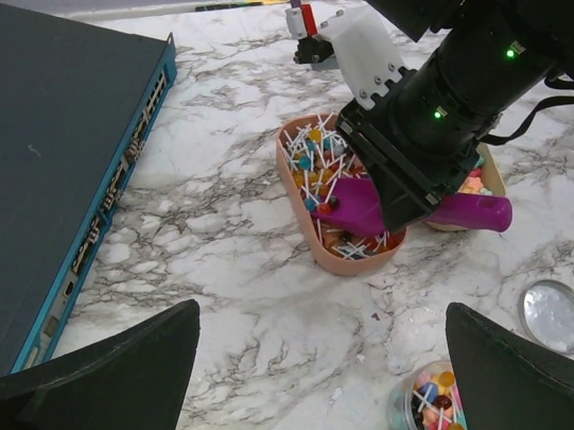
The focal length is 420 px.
**Question:** tool tip to the round silver lid, distance please
(Unit: centimetres)
**Answer:** About 40.7 centimeters.

**Question:** Which side of the fingers is the purple scoop on, and how far over, in centimetres?
**Answer:** 2.3 centimeters to the right.

**Question:** tcp to the purple scoop along the approach axis, how far
(Unit: centimetres)
**Answer:** About 21.2 centimeters.

**Question:** Going 10 centimeters along the direction the fingers point: short of the beige tray at pixel (x=333, y=264) still? Yes or no?
**Answer:** Yes.

